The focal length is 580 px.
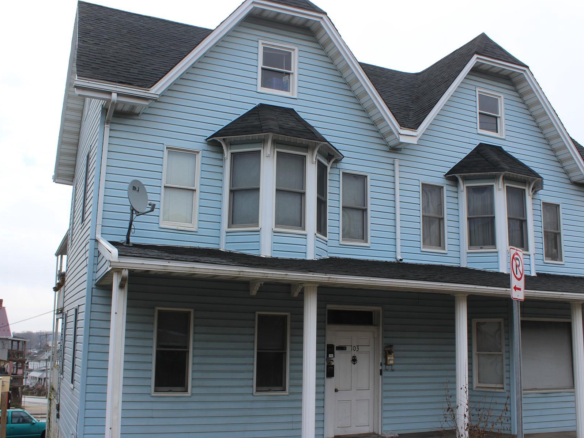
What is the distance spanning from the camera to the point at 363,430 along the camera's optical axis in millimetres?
12337

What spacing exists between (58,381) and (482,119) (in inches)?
518

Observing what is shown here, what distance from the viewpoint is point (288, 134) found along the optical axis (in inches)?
440

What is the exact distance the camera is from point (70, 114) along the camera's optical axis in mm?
14905

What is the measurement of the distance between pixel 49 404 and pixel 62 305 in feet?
12.2

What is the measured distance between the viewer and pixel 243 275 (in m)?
8.96

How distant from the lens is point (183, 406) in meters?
10.5

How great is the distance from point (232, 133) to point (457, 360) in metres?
6.20

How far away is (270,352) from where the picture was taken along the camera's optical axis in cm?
1152

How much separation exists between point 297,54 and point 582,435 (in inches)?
399

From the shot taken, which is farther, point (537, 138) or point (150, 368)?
point (537, 138)

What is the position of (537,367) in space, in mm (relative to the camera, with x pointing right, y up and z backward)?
(5959, -3600, -14092)

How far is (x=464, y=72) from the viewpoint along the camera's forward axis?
14.4 meters

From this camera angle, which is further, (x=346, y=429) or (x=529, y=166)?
(x=529, y=166)

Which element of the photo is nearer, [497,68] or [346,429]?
[346,429]

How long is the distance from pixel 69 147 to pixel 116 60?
5565 millimetres

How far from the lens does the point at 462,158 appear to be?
14467 mm

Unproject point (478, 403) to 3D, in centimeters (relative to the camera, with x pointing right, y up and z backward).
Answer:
(433, -430, -1347)

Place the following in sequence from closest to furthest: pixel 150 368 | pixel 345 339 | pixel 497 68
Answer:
pixel 150 368, pixel 345 339, pixel 497 68

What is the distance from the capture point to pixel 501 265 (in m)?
13.5

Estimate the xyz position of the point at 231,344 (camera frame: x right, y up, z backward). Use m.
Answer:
(-1.18, -2.43, -11.13)

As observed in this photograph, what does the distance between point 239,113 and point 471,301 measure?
280 inches

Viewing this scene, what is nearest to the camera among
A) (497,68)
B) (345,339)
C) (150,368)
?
(150,368)
